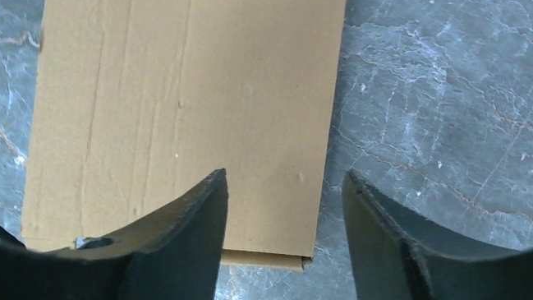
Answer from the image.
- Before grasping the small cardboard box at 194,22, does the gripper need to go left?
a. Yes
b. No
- a
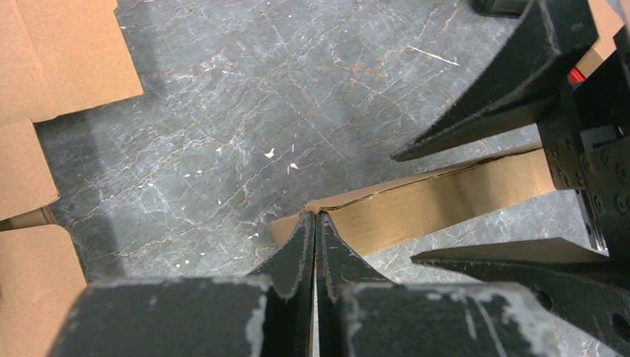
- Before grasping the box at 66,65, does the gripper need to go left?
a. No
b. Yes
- b
